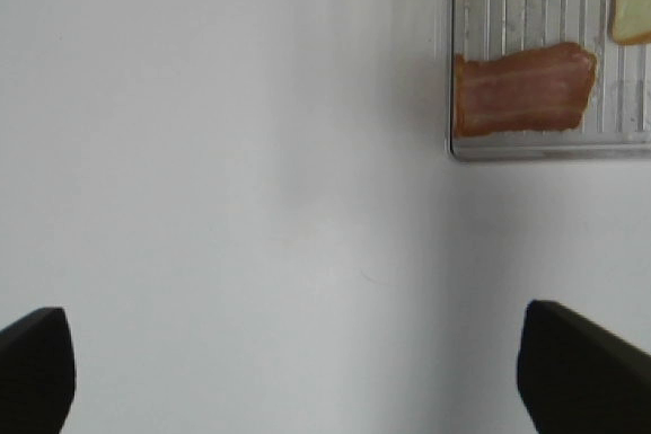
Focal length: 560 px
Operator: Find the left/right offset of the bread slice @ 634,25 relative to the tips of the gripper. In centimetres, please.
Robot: right: 18.5 centimetres
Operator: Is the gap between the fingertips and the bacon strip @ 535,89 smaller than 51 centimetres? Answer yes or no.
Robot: yes
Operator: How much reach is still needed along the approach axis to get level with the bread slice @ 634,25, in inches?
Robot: approximately 8.3 inches
